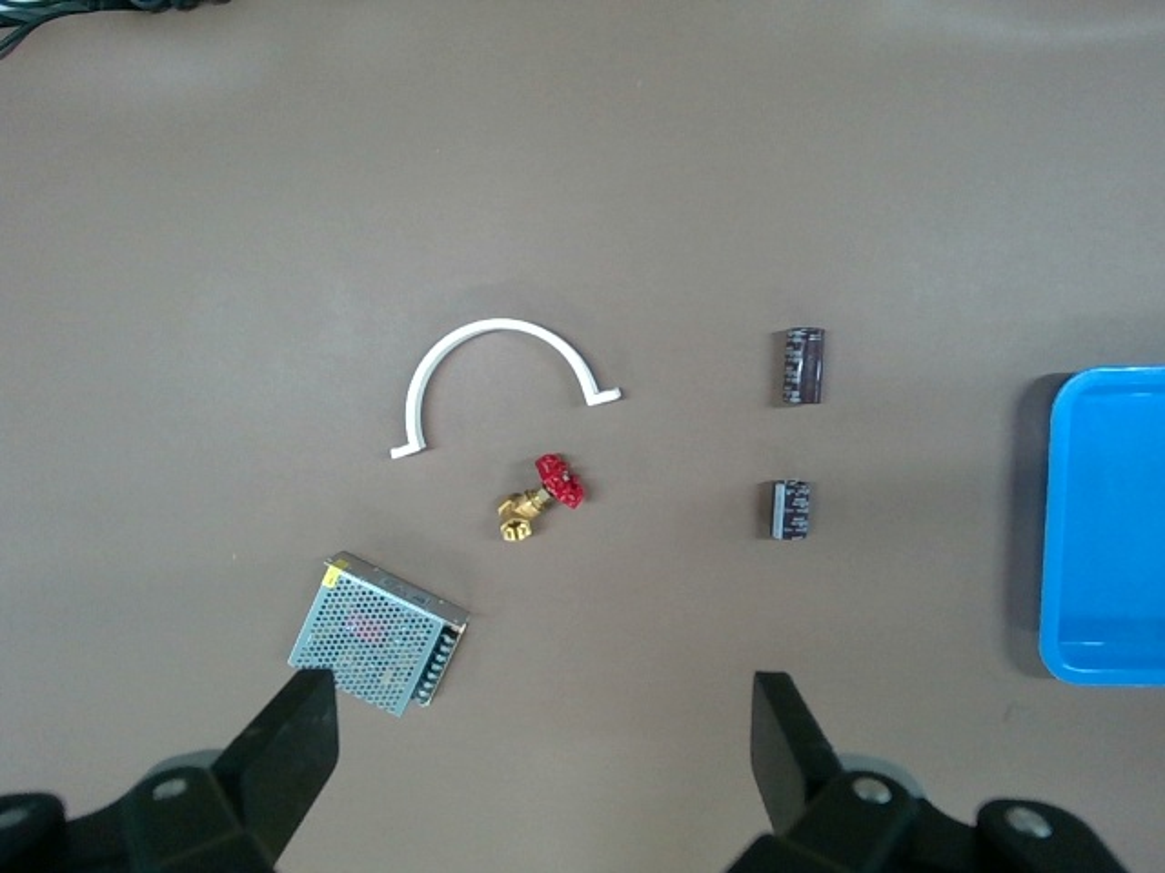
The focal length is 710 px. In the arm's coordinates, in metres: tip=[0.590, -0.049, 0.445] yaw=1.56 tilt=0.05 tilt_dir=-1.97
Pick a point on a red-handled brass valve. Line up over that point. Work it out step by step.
Red-handled brass valve: at (523, 508)
Going straight down, the gripper lands at: (601, 479)
Offset right in the picture ≈ -0.065 m
Offset up in the picture ≈ -0.020 m
Picture right, in the arm's axes = (cos(yaw), sin(yaw)) = (cos(1.56), sin(1.56)) = (0.011, 1.000)
Picture up, in the arm's axes = (-sin(yaw), cos(yaw)) = (-1.000, 0.011)
Move = offset right * picture right + offset up * picture up = -0.065 * (0.011, 1.000) + (-0.020) * (-1.000, 0.011) = (0.019, -0.065) m
New position = tip + move = (0.590, -0.049) + (0.019, -0.065) = (0.609, -0.114) m
Distance to move = sqrt(0.019^2 + (-0.065)^2) = 0.068 m
Lined up before moving (within 0.02 m)? 0.068 >= 0.02, so no
